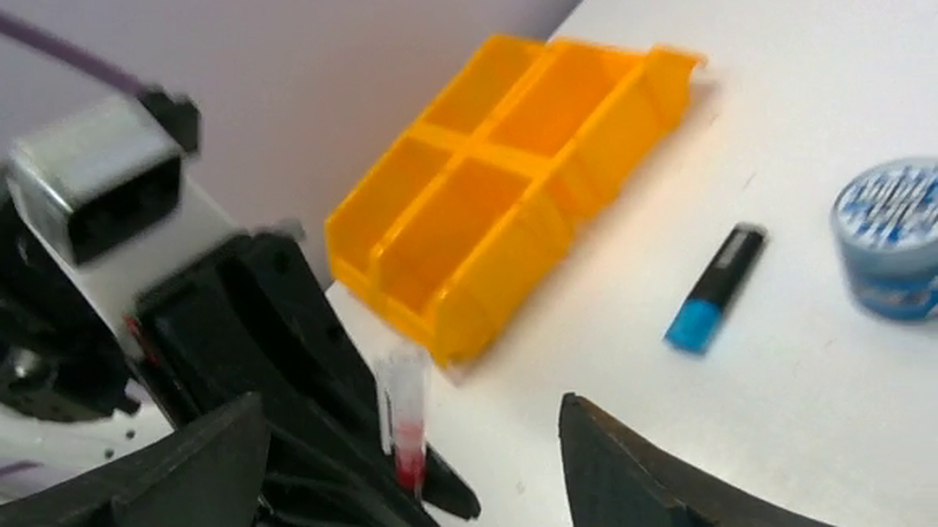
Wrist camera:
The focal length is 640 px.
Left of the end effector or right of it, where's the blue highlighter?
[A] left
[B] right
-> B
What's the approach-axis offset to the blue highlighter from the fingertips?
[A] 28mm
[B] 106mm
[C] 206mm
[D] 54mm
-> C
